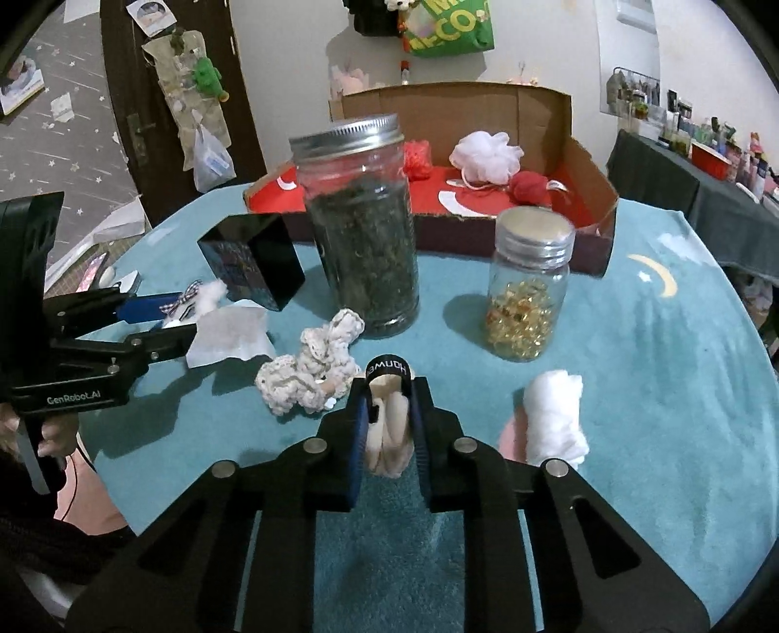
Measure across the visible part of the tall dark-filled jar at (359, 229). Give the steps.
Physical size ≈ 5.2 cm
Edge pixels: (315, 239), (411, 218)
Size in the image = √((411 - 315)² + (239 - 218)²) = 98 px
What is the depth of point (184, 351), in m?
0.142
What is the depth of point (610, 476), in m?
0.099
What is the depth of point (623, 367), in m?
0.141
